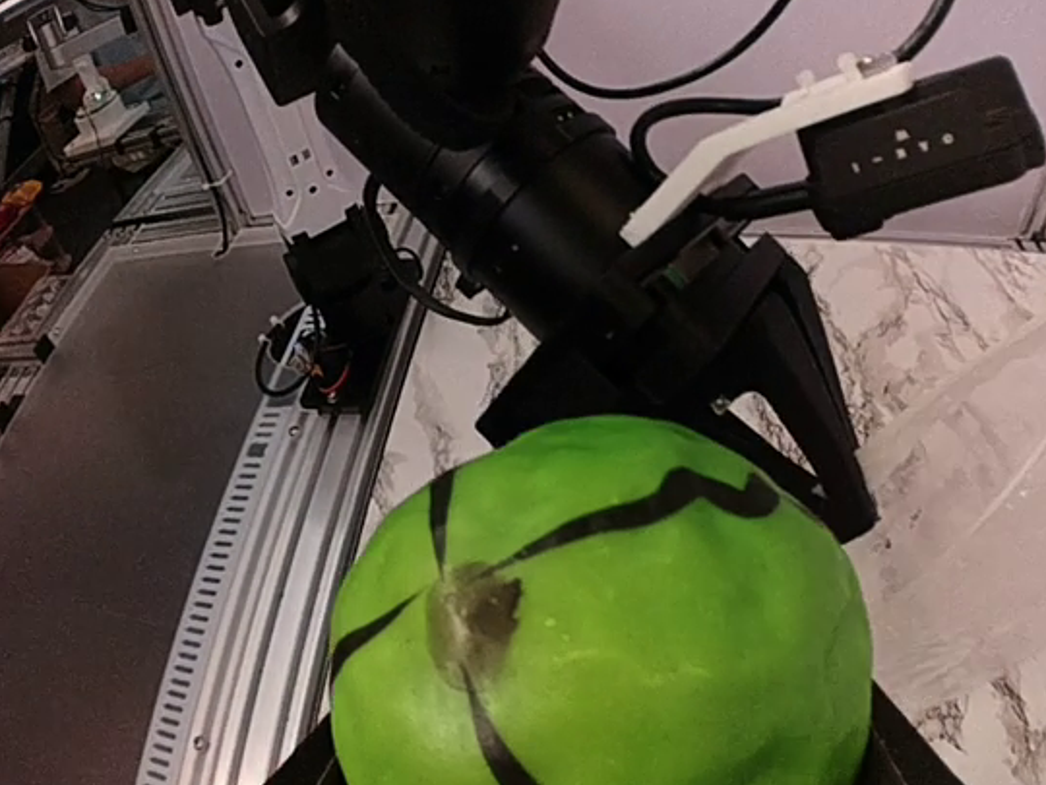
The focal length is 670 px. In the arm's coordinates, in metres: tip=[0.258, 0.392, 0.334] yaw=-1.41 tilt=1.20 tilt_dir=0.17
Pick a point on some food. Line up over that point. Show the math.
Food: pixel (601, 638)
Where the gripper would land: (590, 719)
Error right in the picture ≈ 0.003 m
Error up in the picture ≈ -0.002 m
Picture right, in the arm's axes = (cos(yaw), sin(yaw)) = (cos(-1.41), sin(-1.41)) = (0.160, -0.987)
Picture up, in the arm's axes = (-sin(yaw), cos(yaw)) = (0.987, 0.160)
Move = error right * picture right + error up * picture up = 0.003 * (0.160, -0.987) + (-0.002) * (0.987, 0.160) = (-0.001, -0.003) m
New position = tip + move = (0.258, 0.392) + (-0.001, -0.003) = (0.257, 0.389) m
Length of the move = sqrt((-0.001)^2 + (-0.003)^2) = 0.003 m
Lined up before the move (within 0.02 m)? 0.003 < 0.02, so yes
